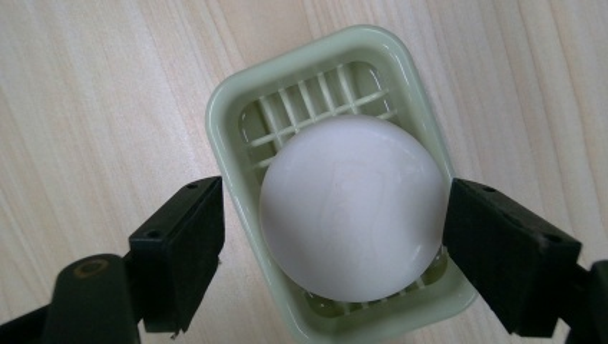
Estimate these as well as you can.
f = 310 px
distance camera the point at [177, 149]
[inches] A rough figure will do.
6 inches
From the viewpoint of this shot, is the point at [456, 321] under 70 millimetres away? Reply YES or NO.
NO
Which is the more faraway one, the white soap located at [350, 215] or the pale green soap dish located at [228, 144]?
The pale green soap dish
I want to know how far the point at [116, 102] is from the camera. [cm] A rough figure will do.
16 centimetres
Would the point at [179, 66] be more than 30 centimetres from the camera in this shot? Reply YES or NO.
NO
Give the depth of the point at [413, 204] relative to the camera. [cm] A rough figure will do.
10 centimetres
